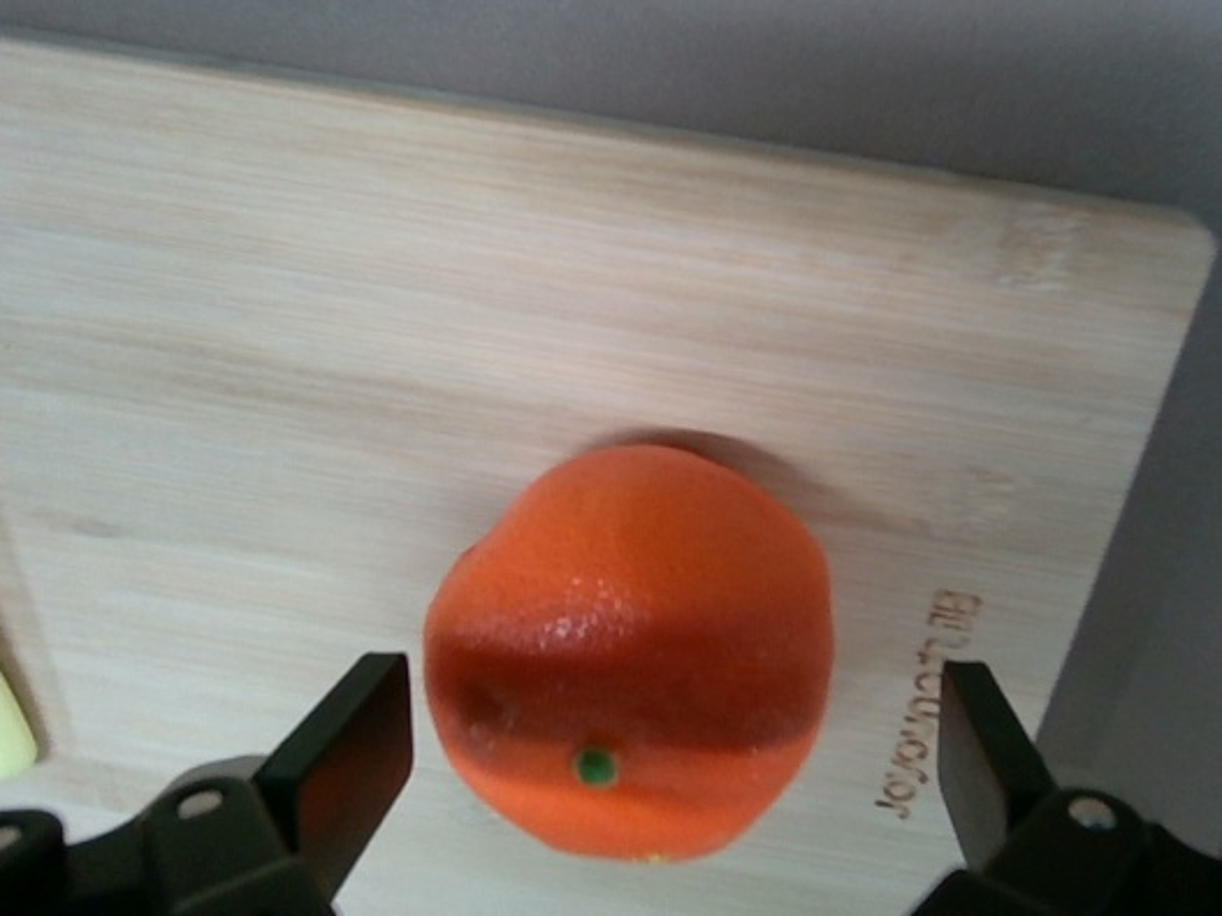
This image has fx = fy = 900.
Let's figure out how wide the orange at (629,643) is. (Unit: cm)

6.8

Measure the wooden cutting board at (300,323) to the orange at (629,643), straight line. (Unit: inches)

3.8

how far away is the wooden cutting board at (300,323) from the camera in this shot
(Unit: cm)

18.0

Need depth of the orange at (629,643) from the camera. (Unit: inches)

5.6

